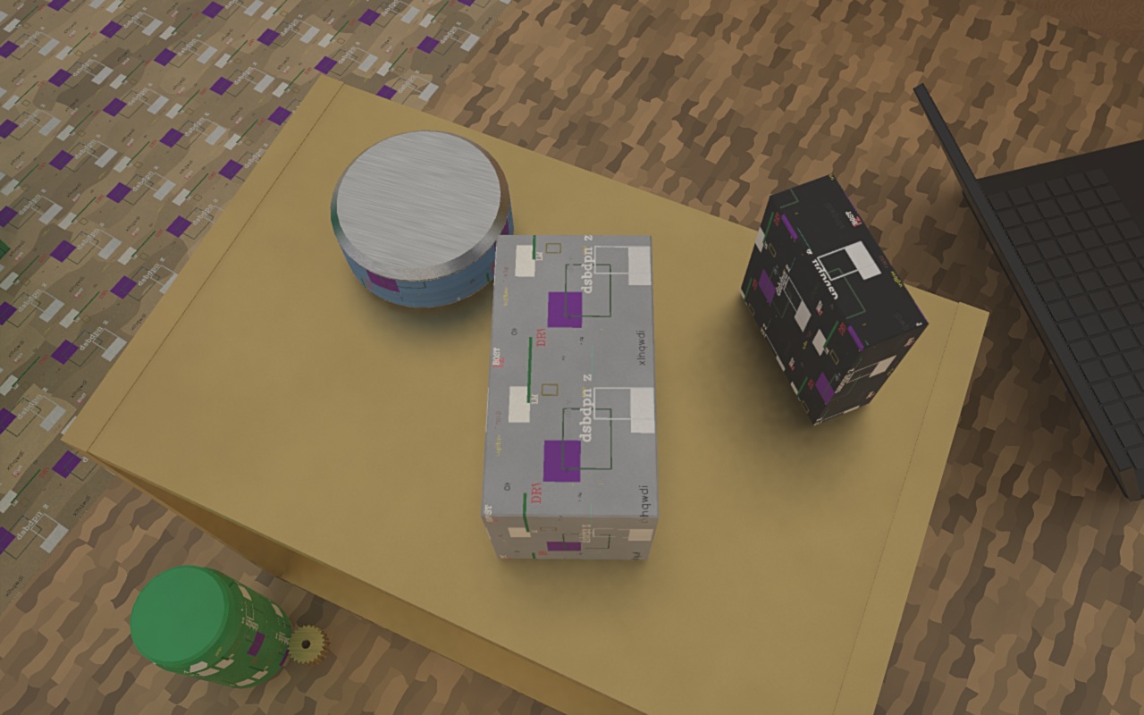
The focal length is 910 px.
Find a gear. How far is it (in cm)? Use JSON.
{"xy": [303, 643], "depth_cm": 65.9}
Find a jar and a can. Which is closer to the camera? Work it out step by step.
Jar: at (210, 627), depth ≈ 55.0 cm
Can: at (422, 217), depth ≈ 42.4 cm
Comparison: 42.4 < 55.0
Closer to the camera: can
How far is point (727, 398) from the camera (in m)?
0.422
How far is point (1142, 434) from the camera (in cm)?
71.7
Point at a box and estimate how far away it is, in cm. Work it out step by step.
Position in the image: (572, 399)
Opposite edges: (570, 235), (570, 559)
Apparent size = 559 - 235 = 324 px
True size ≈ 13.4 cm
Depth = focal length * true size / apparent size = 910 * 13.4 / 324 = 37.6 cm
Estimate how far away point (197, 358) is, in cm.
43.4
